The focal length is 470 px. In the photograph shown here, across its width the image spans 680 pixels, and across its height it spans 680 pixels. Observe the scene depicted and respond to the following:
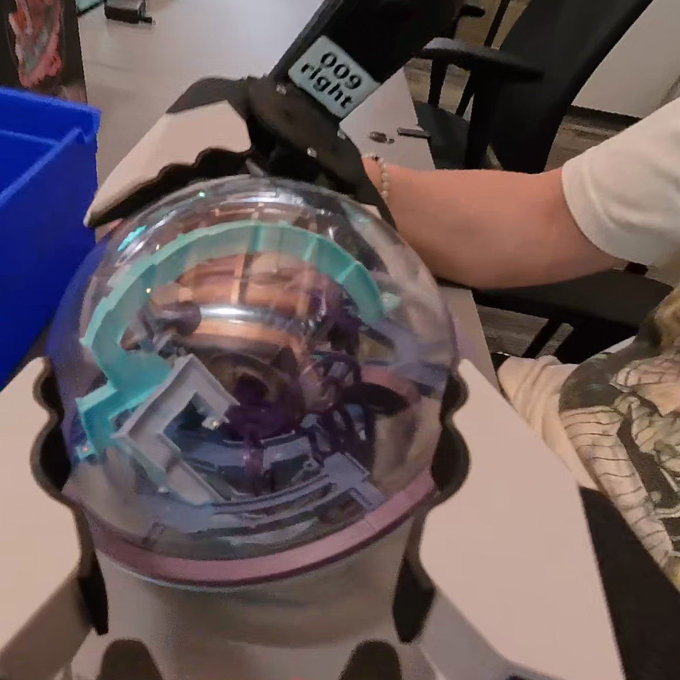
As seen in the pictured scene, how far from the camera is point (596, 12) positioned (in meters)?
1.13

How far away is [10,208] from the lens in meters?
0.21

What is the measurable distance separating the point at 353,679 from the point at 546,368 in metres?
0.46

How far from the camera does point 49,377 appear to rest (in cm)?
10.5

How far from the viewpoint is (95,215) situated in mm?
153

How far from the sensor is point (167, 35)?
844 millimetres

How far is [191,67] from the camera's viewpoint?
2.436 feet

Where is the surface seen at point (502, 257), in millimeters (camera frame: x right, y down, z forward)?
(127, -62, 438)

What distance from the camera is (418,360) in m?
0.14

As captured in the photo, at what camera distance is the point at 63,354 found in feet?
0.40

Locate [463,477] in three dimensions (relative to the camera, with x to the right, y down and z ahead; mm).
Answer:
(22, 27, 91)

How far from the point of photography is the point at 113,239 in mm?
138

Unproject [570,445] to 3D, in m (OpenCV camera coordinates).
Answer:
(0.156, 0.079, 0.362)
